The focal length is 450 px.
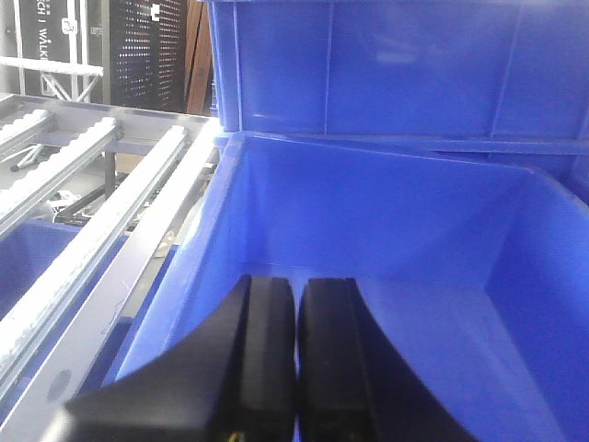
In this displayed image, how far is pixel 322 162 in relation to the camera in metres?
0.517

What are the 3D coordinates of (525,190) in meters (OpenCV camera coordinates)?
(0.271, -0.012, 0.513)

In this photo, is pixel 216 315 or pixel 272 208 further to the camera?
pixel 272 208

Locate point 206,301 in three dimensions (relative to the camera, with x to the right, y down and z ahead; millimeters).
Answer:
(-53, 70, 316)

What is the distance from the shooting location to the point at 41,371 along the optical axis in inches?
15.11

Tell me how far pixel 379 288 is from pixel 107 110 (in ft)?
2.357

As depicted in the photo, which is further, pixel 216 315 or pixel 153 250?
pixel 153 250

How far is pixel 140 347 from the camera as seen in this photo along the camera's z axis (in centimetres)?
22.9

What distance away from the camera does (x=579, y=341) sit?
40.0 centimetres

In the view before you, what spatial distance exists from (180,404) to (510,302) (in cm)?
53.9

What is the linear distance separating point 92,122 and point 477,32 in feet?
2.629

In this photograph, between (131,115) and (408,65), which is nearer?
(408,65)

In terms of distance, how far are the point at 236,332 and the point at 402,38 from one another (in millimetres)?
457

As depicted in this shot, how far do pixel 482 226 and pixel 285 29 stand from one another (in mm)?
321

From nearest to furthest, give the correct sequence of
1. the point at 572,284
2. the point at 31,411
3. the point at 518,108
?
the point at 31,411 < the point at 572,284 < the point at 518,108

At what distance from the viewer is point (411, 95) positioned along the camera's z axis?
510 millimetres

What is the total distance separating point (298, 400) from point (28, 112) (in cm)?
107.7

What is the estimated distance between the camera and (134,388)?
0.222 ft

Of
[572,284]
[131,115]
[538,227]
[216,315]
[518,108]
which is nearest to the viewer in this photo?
[216,315]

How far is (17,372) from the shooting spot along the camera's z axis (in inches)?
17.31

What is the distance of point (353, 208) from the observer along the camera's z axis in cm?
53.9

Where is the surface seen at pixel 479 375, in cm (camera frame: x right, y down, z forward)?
(19.7, 17.5, 45.8)

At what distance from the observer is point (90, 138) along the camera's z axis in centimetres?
89.3
